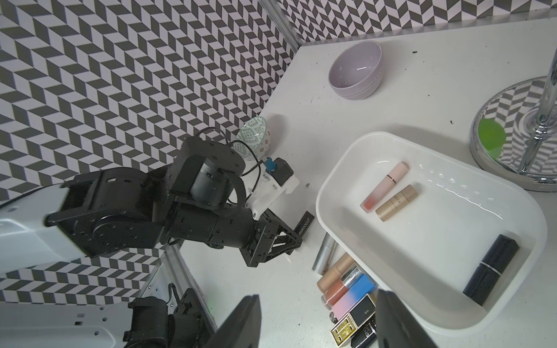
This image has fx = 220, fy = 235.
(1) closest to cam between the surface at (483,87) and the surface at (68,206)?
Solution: The surface at (68,206).
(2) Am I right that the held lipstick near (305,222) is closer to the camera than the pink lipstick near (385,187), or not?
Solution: No.
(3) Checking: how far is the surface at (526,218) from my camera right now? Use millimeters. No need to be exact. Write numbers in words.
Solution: One hundred ninety-five millimetres.
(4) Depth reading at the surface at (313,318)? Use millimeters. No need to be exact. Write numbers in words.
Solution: Three hundred thirty-four millimetres.
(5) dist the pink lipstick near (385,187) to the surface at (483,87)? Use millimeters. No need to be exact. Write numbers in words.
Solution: Two hundred twelve millimetres.
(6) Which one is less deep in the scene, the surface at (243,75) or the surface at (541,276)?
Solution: The surface at (541,276).
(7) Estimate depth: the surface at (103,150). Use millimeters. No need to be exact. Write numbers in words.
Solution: Five hundred sixty-three millimetres.
